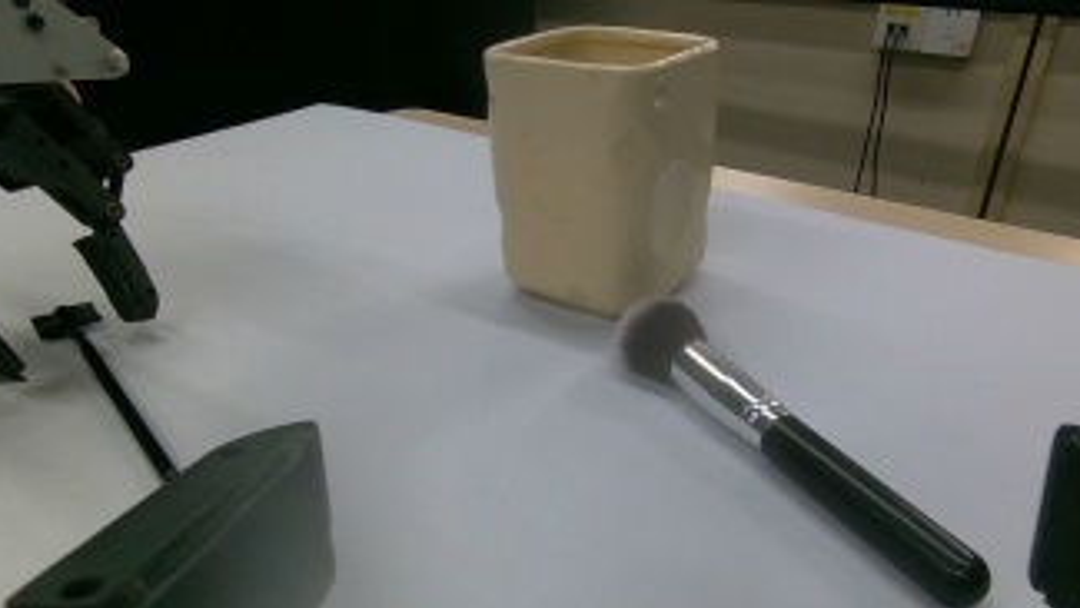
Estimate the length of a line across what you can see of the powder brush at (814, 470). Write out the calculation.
Actual size ≈ 15.7 cm
Edge pixels: (628, 313), (973, 605)
Size in pixels = sqrt((973 - 628)^2 + (605 - 313)^2) = 452 px
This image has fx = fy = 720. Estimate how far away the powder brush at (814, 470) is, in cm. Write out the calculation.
Distance = focal length * actual size / size in pixels = 720 * 15.7 / 452 = 25.0 cm
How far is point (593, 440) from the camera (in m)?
0.26
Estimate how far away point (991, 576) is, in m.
0.21
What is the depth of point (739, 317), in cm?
33.2
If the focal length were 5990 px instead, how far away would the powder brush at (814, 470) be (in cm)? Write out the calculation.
Distance = focal length * actual size / size in pixels = 5990 * 15.7 / 452 = 208.1 cm
